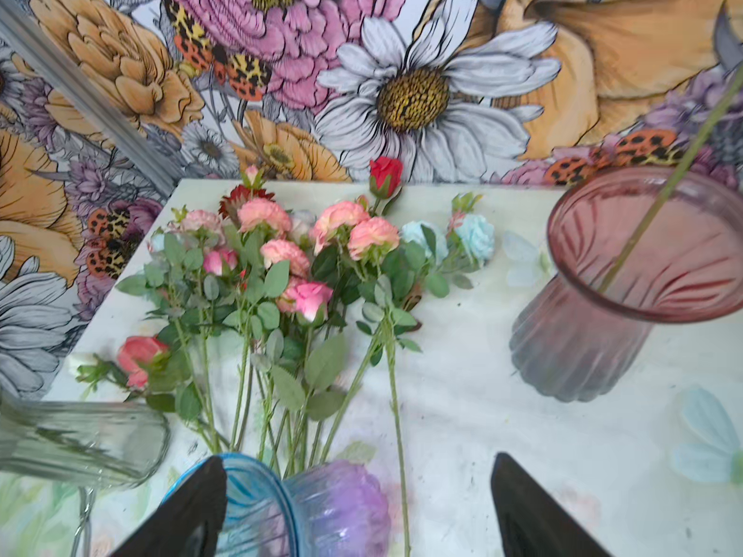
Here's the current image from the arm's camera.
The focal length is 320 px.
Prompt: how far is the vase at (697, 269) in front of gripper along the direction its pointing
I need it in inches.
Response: 4.0 in

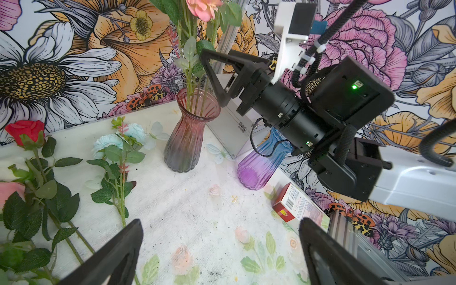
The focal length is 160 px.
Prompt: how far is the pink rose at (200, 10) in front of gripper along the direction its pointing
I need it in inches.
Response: 8.7 in

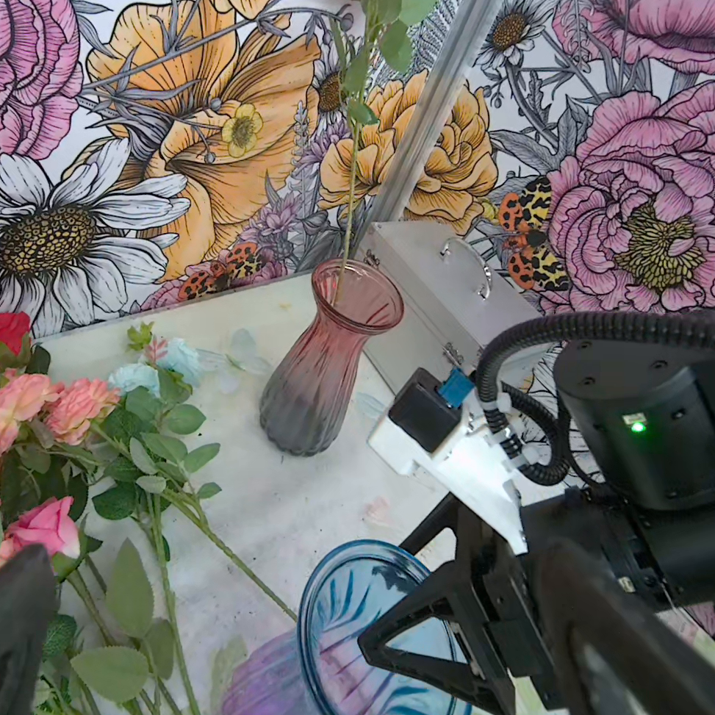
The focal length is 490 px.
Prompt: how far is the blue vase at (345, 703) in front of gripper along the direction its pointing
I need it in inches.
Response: 3.5 in

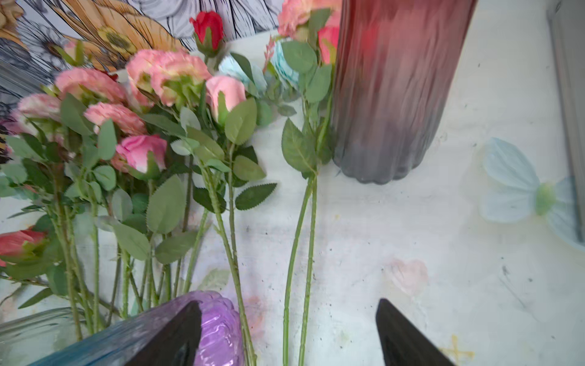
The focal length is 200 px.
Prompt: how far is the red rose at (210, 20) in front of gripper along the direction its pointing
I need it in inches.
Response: 14.6 in

